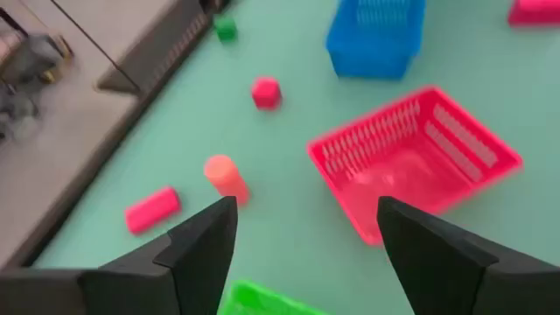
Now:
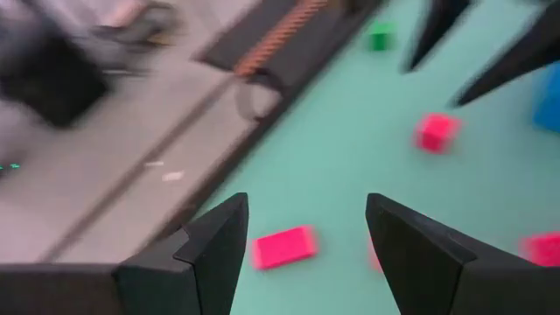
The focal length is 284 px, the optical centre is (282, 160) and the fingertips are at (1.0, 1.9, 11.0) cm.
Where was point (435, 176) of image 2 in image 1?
[270, 128]
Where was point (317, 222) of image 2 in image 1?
[178, 183]
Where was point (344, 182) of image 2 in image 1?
[200, 148]
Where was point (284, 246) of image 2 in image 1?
[153, 209]
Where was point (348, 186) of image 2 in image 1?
[203, 150]
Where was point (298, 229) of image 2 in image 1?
[164, 193]
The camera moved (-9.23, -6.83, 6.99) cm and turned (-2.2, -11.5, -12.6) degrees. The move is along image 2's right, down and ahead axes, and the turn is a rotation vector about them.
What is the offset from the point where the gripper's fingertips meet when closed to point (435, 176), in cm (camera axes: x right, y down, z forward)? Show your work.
In image 1: (270, 128)
Lens distortion: small
With the camera's turn undone = (270, 128) rotated by (2.2, 11.5, 12.6) degrees = (336, 121)
Parallax in x = 336 - 435 = -99 px
Pixels from centre = 336 - 282 = 54 px
Depth = (focal length · move right - pixels from centre · move ahead) / parallax = (284 · (-9.23) - 54 · 6.99) / (-99) = (-2621.32 - 377.46) / (-99) = -2998.78 / (-99) = 30.3 cm
Right of the camera = (x - centre x) · depth / focal length = (435 - 282) · 30.3 / 284 = 16.3 cm
Down from the camera = (y - centre y) · depth / focal length = (176 - 160) · 30.3 / 284 = 1.7 cm
Offset = (right, down, depth) - fingertips = (16.3, 1.7, 30.3) - (1.0, 1.9, 11.0) = (15.3, -0.2, 19.3) cm
Between the fingers? no
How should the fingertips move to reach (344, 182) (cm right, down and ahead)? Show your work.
In image 1: (200, 148)
Lens distortion: small
With the camera's turn undone = (200, 148) rotated by (2.2, 11.5, 12.6) degrees = (264, 127)
Parallax in x = 264 - 344 = -80 px
Pixels from centre = 264 - 282 = -18 px
Depth = (focal length · move right - pixels from centre · move ahead) / parallax = (284 · (-9.23) - (-18) · 6.99) / (-80) = (-2621.32 - (-125.82)) / (-80) = -2495.5 / (-80) = 31.2 cm
Right of the camera = (x - centre x) · depth / focal length = (344 - 282) · 31.2 / 284 = 6.8 cm
Down from the camera = (y - centre y) · depth / focal length = (182 - 160) · 31.2 / 284 = 2.4 cm
Offset = (right, down, depth) - fingertips = (6.8, 2.4, 31.2) - (1.0, 1.9, 11.0) = (5.8, 0.5, 20.2) cm
Between the fingers? no
